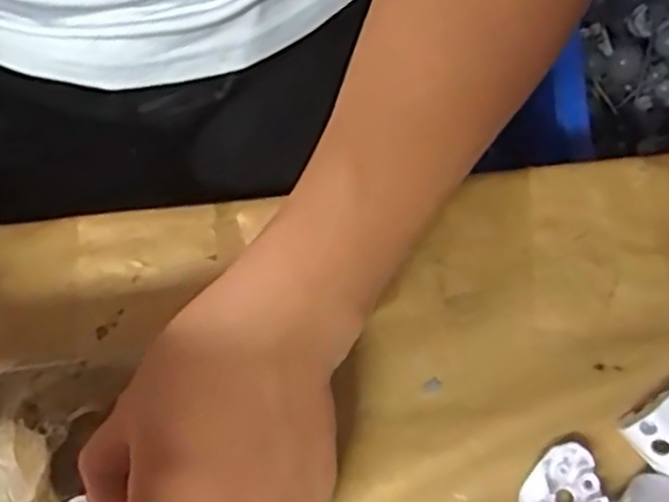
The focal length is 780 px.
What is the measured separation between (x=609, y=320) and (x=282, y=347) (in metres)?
0.159

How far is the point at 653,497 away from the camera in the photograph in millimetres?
299

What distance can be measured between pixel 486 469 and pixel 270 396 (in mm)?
120

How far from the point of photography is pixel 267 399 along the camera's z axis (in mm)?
239

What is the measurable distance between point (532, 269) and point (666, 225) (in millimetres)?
61

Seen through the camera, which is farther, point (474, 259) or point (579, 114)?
point (579, 114)

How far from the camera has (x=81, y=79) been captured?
1.270 feet

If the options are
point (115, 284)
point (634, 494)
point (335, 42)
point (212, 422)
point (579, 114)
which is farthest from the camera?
point (579, 114)

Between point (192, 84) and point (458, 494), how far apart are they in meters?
0.231

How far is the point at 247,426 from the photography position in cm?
23.5

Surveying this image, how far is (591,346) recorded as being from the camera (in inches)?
12.93

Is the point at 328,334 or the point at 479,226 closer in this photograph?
the point at 328,334

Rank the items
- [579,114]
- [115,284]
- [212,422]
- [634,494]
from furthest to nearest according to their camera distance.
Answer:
1. [579,114]
2. [115,284]
3. [634,494]
4. [212,422]

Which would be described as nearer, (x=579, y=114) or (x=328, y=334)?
(x=328, y=334)

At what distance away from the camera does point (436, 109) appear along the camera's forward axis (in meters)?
0.268

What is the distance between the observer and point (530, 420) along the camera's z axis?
316mm

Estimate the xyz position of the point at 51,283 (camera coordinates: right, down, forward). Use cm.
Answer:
(-12.2, 1.4, 33.5)

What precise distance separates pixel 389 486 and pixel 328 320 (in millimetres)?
98

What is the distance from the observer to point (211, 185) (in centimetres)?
42.0

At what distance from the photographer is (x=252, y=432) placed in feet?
0.774

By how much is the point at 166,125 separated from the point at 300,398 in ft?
0.676

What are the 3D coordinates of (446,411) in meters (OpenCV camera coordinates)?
(0.046, 0.066, 0.319)

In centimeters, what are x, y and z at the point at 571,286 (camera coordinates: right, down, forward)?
(10.2, 1.6, 33.7)
